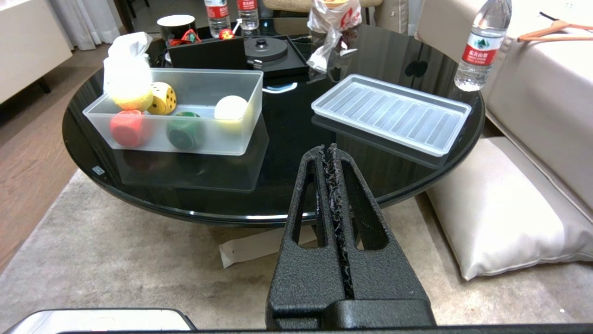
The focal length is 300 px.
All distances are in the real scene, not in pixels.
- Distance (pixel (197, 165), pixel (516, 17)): 116 cm
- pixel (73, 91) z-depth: 159 cm
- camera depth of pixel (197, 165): 48 cm
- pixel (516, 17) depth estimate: 102 cm
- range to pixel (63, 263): 82 cm
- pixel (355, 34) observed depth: 93 cm
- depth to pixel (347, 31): 94 cm
